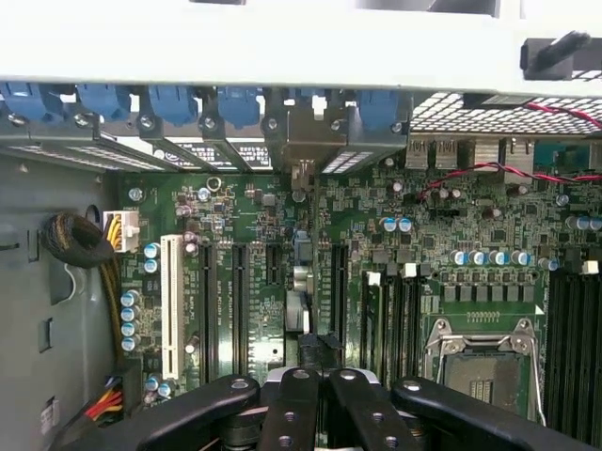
Less than 40 centimetres from the camera: is that where the spot at pixel (383, 309) is? (Y/N) Y
What is the distance between the spot at pixel (383, 309) and the spot at pixel (341, 421), measured point to point? Answer in centimetres. Roughly is fine. Say it as you would aloud. fifteen centimetres
How far is the spot at pixel (593, 229) from where the picture was taken? Answer in centimetres. Roughly is fine. Say it as you would aloud. twenty-three centimetres
Which has more distance from the camera: the spot at pixel (321, 349) or the spot at pixel (434, 320)? the spot at pixel (434, 320)
How far away does the spot at pixel (237, 226) sit from the point where this was shot? Answer in centimetres. Roughly is fine. Say it as you would aloud. twenty-three centimetres
Estimate depth: the spot at pixel (536, 256). Answer in centimetres. Roughly is fine. Say it as you would aloud. twenty-four centimetres
What's the range from the camera to the spot at pixel (341, 421)? Answer in centimetres. Roughly is fine. Say it as you would aloud. nine centimetres
